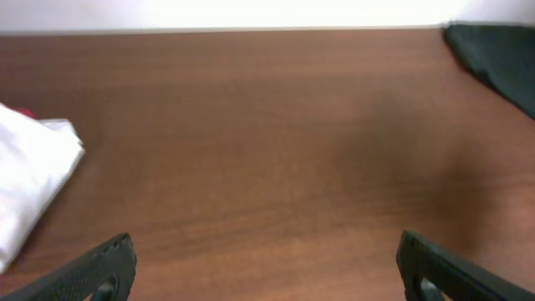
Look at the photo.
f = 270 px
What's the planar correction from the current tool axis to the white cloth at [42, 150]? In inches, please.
9.7 inches to the left, 2.2 inches down
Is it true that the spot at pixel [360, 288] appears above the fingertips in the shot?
no
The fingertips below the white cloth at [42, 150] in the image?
yes
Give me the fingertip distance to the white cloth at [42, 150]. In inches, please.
12.5 inches
